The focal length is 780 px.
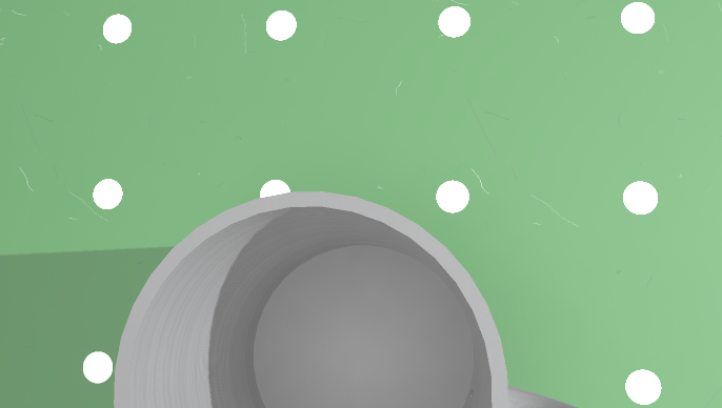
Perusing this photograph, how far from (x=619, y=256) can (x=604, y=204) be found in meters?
0.017

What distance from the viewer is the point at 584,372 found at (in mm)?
244

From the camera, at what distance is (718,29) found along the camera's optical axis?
254 millimetres

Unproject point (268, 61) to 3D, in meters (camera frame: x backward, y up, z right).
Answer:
(-0.269, 0.049, -0.032)

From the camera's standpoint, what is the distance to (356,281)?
0.826ft

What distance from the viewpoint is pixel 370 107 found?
26.3 cm

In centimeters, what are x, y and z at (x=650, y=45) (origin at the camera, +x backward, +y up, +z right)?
(-25.5, 5.1, 9.4)

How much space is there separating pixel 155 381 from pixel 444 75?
0.144 metres

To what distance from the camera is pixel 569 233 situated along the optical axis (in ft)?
0.822

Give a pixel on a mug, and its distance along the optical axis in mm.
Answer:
(331, 355), 250 mm

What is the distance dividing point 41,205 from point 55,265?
2.2cm

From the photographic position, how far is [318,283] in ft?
0.831

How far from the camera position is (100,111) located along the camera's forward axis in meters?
0.273

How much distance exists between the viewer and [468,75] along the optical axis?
0.855ft

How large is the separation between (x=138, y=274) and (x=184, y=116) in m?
0.057
